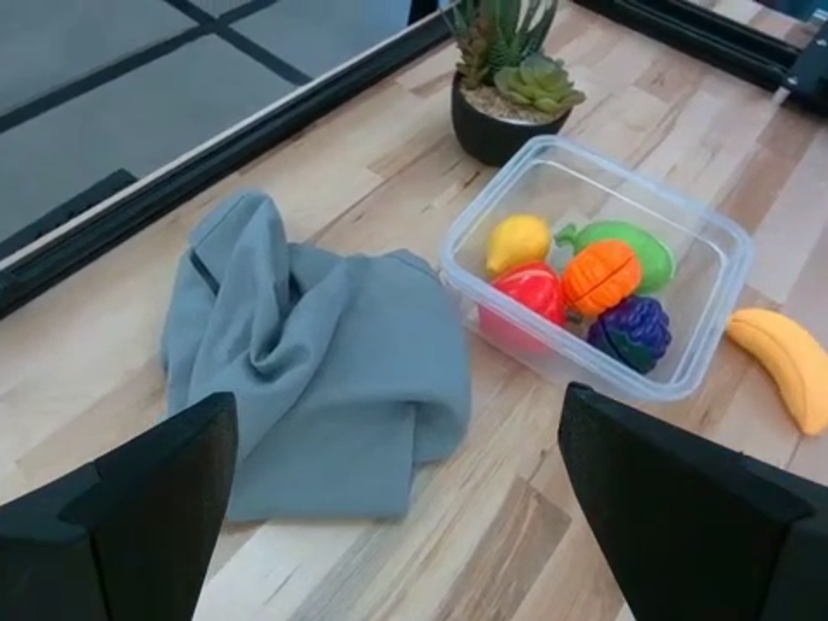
Prompt: Which object has the smaller distance to the gripper's fingertips, the grey cloth at (313, 330) or the orange toy pumpkin at (601, 282)?
Response: the grey cloth

Prompt: Someone wants to drag the purple fruit at (627, 333) to the grey cloth at (313, 330). Do they drag it right or left in the picture?
Response: left

